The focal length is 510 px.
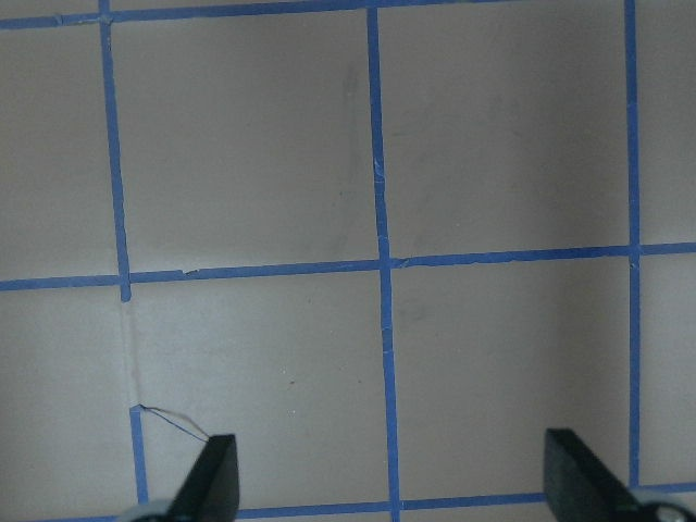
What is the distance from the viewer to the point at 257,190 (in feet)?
1.55

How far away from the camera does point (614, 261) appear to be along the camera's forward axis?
1.578ft

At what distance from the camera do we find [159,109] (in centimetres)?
46.5

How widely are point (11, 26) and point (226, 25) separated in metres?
0.20

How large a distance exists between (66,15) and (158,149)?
14.4cm

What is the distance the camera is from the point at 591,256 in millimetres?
480

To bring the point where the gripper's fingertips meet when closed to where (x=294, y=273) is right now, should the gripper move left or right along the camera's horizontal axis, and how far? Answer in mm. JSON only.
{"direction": "left", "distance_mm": 65}

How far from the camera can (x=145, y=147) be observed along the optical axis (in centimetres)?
46.7

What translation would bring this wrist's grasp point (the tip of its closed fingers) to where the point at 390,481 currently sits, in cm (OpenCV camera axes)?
(2.8, 15.8, 33.6)

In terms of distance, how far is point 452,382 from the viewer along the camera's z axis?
48.9 centimetres

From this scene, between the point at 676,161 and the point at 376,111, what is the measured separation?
0.940 feet

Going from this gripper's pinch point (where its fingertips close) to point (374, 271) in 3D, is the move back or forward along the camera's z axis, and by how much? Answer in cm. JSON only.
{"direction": "forward", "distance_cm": 31.9}

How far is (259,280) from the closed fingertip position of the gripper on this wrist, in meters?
0.34

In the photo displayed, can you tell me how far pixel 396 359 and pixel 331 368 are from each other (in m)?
0.06

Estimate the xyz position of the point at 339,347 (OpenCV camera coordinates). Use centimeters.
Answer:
(-1.0, 8.3, 48.5)

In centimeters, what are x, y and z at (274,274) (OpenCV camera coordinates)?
(-7.2, 1.3, 47.8)

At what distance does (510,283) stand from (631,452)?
0.21 m

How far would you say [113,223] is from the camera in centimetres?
47.3

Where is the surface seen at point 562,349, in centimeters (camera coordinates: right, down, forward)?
(20.5, 8.5, 48.7)

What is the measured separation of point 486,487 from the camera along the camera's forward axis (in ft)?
1.63

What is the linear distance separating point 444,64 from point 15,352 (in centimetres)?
48.7

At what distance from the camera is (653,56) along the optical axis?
0.47 m
